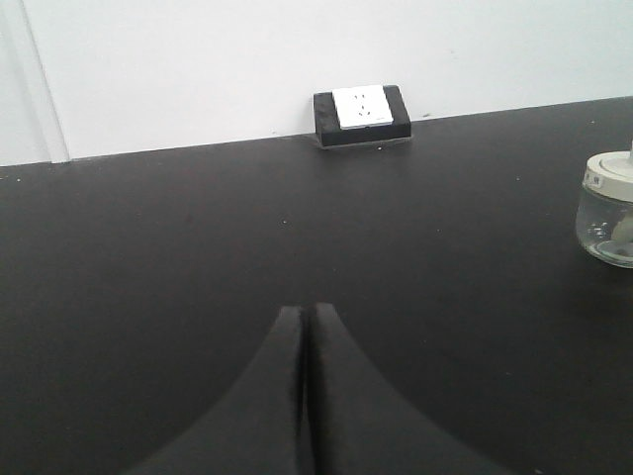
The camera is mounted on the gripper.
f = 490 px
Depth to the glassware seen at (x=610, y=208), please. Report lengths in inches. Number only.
15.2
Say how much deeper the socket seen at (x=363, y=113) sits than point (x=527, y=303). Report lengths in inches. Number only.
16.1
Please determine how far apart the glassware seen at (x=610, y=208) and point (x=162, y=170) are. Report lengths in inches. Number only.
22.8
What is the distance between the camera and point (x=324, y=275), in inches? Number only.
17.3
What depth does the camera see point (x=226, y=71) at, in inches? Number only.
31.6
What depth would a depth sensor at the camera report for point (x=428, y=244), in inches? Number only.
18.7
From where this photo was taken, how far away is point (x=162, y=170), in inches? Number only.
29.0
